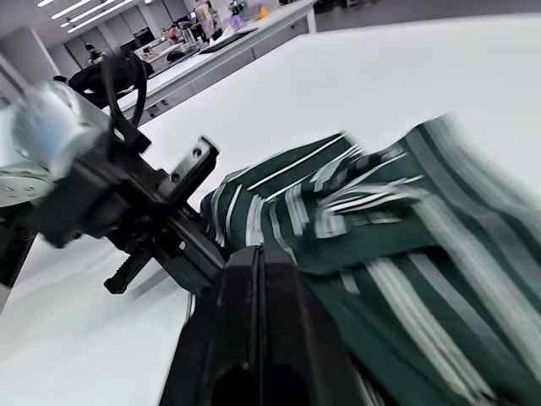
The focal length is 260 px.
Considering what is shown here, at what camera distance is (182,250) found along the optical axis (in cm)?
17.2

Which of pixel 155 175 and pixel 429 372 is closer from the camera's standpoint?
pixel 429 372

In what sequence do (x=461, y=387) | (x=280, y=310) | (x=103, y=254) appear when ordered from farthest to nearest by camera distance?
(x=103, y=254) > (x=461, y=387) > (x=280, y=310)

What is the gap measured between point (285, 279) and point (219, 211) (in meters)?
0.15

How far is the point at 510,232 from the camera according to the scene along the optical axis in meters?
0.13

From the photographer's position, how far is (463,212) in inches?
5.71

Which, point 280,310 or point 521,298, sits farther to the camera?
point 521,298

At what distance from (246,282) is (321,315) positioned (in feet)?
0.07

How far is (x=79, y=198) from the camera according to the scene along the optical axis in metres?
0.14

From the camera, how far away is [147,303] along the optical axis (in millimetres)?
196

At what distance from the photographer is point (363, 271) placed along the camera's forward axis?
143 millimetres

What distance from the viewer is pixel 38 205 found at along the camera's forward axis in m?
0.14

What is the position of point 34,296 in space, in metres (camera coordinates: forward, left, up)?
(0.273, 0.251, -0.083)

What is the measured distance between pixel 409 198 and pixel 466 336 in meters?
0.08

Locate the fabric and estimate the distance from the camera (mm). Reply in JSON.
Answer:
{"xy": [397, 254], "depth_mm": 142}

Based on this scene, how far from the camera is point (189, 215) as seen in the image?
0.20 m

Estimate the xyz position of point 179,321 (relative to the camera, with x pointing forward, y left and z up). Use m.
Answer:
(0.172, 0.060, -0.069)
